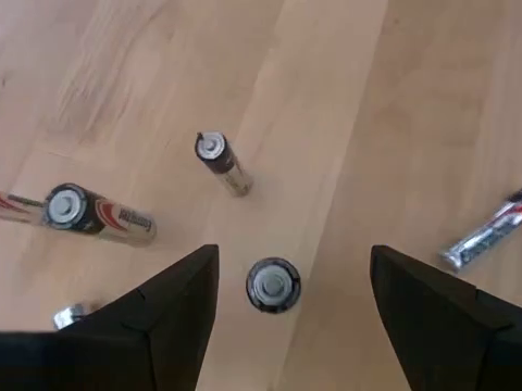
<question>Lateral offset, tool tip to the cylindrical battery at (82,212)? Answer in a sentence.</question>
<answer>With respect to the gripper tips, the lateral displacement of the cylindrical battery at (82,212) is 6.6 cm left.</answer>
